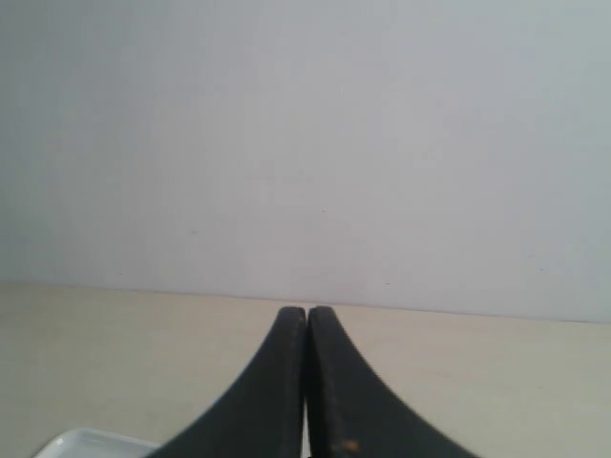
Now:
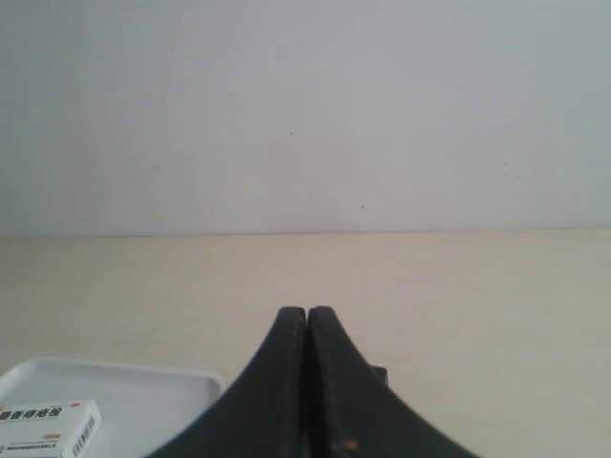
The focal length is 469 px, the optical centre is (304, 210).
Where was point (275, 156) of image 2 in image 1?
[309, 231]
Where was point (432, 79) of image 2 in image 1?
[464, 175]
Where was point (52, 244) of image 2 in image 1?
[94, 296]
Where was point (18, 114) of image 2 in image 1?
[72, 177]
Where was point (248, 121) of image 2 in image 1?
[286, 199]
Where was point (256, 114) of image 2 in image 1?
[294, 194]
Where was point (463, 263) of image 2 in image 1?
[489, 352]
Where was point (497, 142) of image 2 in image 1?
[525, 236]
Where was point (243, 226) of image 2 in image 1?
[275, 292]
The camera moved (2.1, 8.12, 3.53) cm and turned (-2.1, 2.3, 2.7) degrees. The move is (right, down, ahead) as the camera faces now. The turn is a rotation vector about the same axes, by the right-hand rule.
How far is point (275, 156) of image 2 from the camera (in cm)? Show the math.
Match in image 1: (309, 231)
Lens distortion: small
Corrected for the turn = (309, 231) rotated by (2.1, -2.3, -2.7) degrees = (291, 214)
Disparity in y = 214 − 156 = 58 px
Pixels from centre = 214 − 210 = 4 px
Depth = (focal length × move down − pixels from centre × move ahead) / disparity = (469 × 8.12 − 4 × 3.53) / 58 = (3808.28 − 14.12) / 58 = 3794.16 / 58 = 65.4 cm
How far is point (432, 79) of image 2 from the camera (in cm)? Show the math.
Match in image 1: (464, 175)
Lens distortion: small
Corrected for the turn = (464, 175) rotated by (2.1, -2.3, -2.7) degrees = (442, 151)
Disparity in y = 151 − 79 = 72 px
Pixels from centre = 151 − 210 = -59 px
Depth = (focal length × move down − pixels from centre × move ahead) / disparity = (469 × 8.12 − (-59) × 3.53) / 72 = (3808.28 − (-208.27)) / 72 = 4016.55 / 72 = 55.8 cm
